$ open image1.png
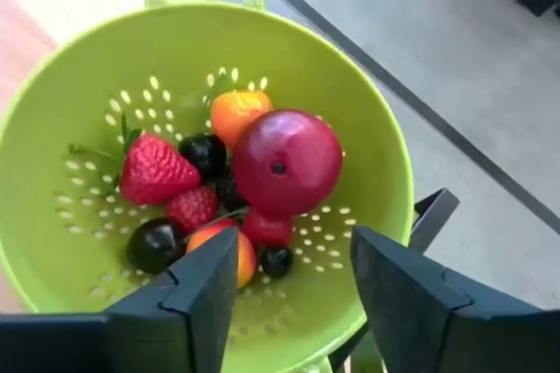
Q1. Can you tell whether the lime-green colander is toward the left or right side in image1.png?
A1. Left

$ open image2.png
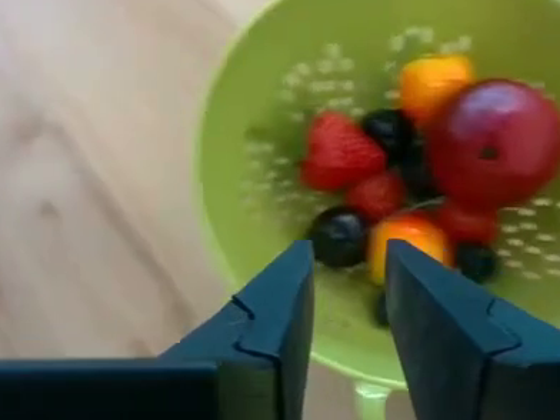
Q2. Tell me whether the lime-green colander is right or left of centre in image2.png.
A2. Right

